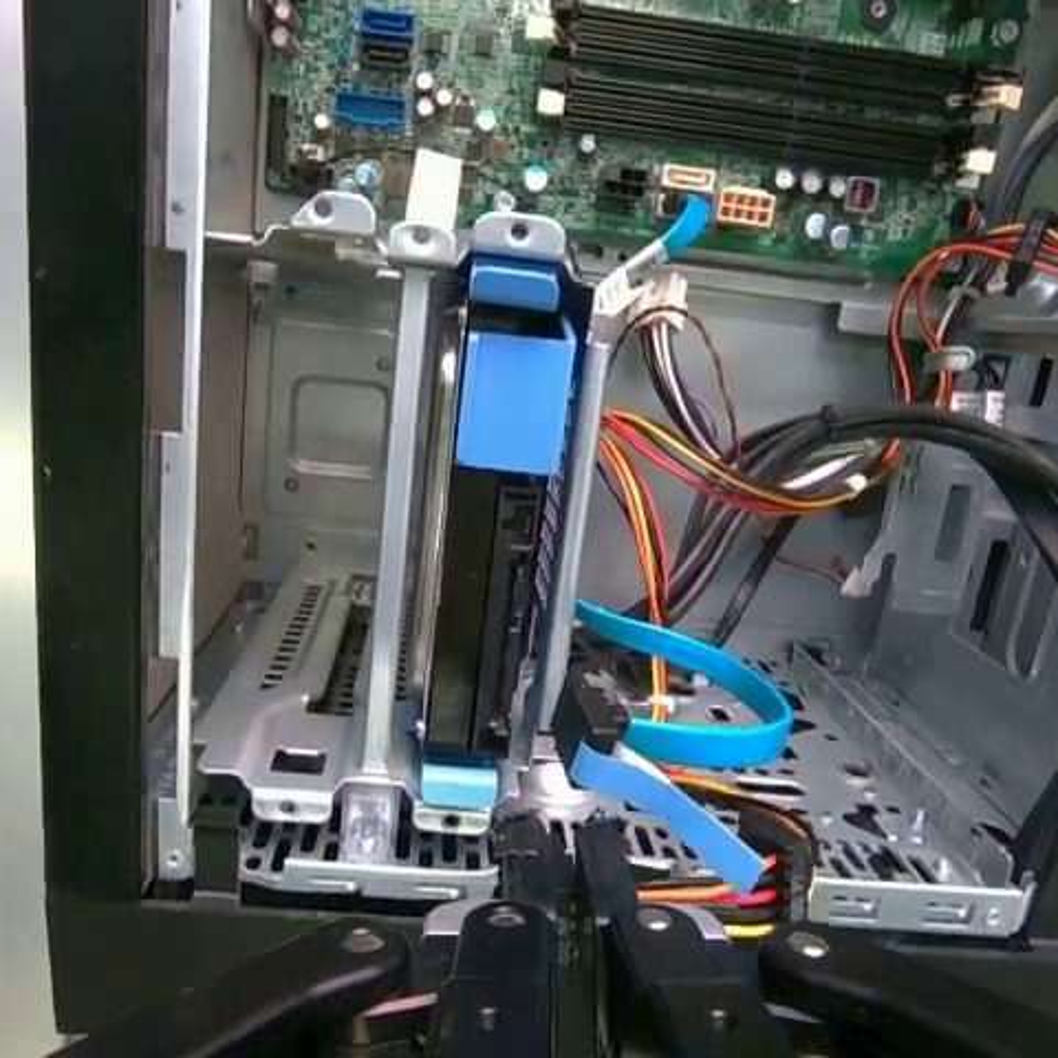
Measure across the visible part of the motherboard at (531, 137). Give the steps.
Real size ~ 23.7 cm
Endpoints: (267, 137), (992, 137)
Size in pixels = 992 - 267 = 725 px
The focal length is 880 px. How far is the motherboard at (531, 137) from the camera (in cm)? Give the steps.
Distance from the camera = focal length * real size / size in pixels = 880 * 23.7 / 725 = 28.8 cm
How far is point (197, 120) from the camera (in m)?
0.15
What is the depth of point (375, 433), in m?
0.33
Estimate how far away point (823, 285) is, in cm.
32.2
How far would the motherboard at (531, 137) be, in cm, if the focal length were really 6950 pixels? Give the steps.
Distance from the camera = focal length * real size / size in pixels = 6950 * 23.7 / 725 = 227.2 cm
